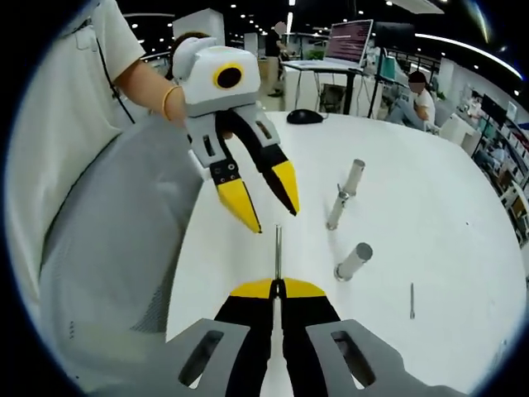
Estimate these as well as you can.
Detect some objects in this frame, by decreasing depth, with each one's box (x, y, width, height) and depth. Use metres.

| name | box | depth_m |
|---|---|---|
| black computer mouse | [287, 109, 37, 15] | 0.454 |
| silver metal cylinder | [326, 159, 39, 71] | 0.273 |
| silver metal cylinder | [334, 242, 39, 39] | 0.176 |

